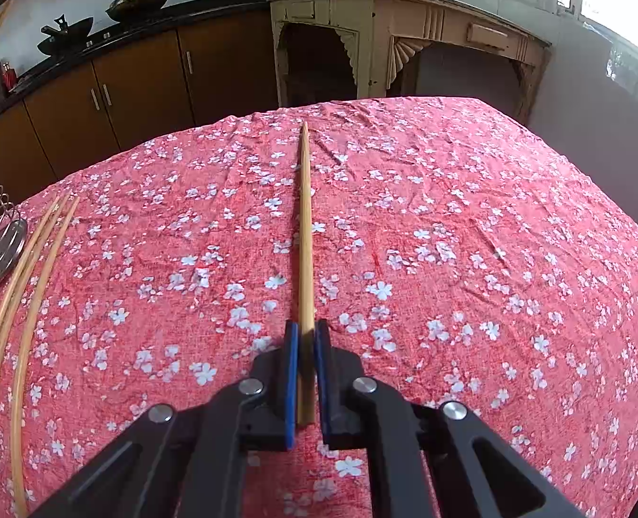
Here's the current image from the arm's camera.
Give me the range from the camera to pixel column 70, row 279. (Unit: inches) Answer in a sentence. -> It's 5.6 inches away.
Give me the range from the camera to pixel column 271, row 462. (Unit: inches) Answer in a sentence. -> It's 3.6 inches away.
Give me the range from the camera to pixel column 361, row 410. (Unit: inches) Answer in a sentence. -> It's 2.9 inches away.
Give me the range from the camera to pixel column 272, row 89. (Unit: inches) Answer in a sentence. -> It's 46.3 inches away.
